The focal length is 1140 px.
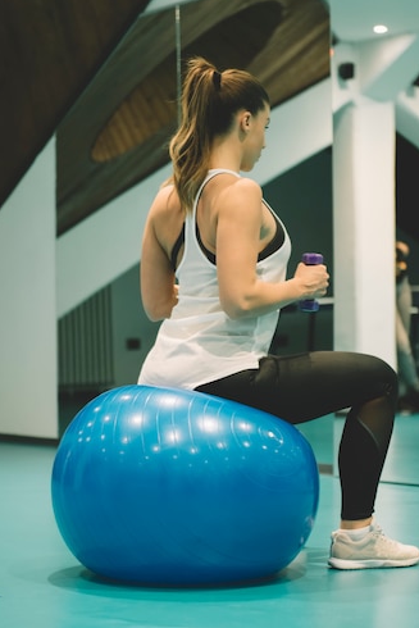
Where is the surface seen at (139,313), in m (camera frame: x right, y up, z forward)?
(-0.60, 0.01, 9.67)

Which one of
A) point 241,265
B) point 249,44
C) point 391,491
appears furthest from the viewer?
point 249,44

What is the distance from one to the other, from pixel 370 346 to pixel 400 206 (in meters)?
0.75

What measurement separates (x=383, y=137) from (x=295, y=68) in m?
0.64

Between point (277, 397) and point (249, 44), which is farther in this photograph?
point (249, 44)

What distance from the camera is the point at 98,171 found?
7.23 metres

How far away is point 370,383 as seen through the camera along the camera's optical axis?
3.36 m

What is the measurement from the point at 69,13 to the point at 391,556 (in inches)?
186

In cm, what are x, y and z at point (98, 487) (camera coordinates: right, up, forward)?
(-31, -48, 313)

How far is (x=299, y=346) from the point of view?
21.2ft

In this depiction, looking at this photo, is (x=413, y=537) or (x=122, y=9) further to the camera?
(x=122, y=9)

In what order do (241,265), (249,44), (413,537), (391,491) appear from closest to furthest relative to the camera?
(241,265), (413,537), (391,491), (249,44)

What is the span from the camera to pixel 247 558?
10.4 feet

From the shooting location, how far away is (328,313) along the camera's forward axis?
6.03 meters

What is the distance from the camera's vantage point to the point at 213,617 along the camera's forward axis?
2843 millimetres

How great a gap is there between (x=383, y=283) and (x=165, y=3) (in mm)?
2186

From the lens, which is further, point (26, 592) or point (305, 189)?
point (305, 189)

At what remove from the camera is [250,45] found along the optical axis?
20.8 feet

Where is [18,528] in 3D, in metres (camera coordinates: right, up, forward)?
(-0.72, -0.81, 4.27)

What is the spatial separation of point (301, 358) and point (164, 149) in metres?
3.63

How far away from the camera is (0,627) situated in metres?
2.78

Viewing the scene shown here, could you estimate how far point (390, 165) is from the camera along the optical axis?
582 centimetres

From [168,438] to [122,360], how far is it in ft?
22.9
